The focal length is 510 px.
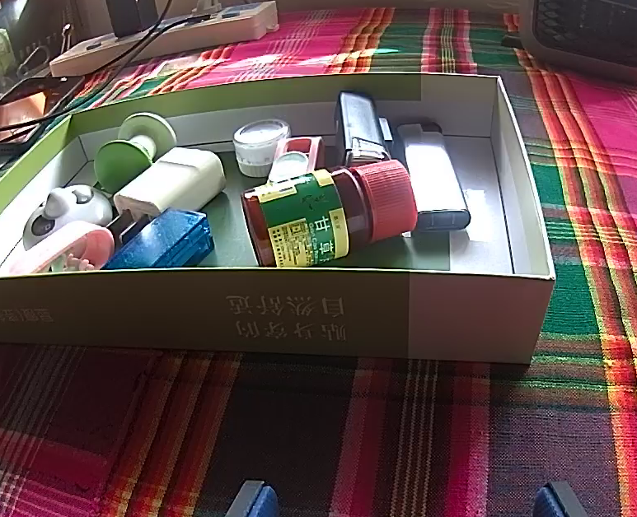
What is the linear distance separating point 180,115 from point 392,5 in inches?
15.17

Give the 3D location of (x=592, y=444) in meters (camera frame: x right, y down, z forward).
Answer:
(0.073, 0.048, 0.115)

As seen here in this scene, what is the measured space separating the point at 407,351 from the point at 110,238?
0.13 m

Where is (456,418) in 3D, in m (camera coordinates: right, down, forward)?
(0.037, 0.043, 0.129)

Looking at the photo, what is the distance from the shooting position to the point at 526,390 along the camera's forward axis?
0.13 m

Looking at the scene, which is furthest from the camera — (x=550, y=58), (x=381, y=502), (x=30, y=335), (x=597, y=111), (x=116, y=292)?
(x=550, y=58)

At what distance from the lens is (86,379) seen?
15.9cm

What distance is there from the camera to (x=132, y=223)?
0.21 meters

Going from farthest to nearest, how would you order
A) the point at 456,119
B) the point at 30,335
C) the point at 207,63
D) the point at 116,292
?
the point at 207,63
the point at 456,119
the point at 30,335
the point at 116,292

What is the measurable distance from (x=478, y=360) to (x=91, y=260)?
0.497ft

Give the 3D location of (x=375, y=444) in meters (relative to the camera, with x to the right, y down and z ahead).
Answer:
(0.015, 0.049, 0.127)

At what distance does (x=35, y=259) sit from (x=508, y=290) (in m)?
0.16

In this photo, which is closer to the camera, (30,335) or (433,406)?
(433,406)

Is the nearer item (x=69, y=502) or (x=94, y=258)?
(x=69, y=502)

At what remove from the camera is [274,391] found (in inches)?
5.69

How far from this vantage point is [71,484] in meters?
0.13

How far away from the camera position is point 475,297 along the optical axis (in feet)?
0.41

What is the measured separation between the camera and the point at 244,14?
45.1cm

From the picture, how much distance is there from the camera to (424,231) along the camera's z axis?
187 mm

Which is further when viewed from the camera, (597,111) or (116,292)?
(597,111)

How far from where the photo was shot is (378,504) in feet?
0.37

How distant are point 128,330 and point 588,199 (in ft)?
0.63

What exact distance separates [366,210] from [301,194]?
0.02 m
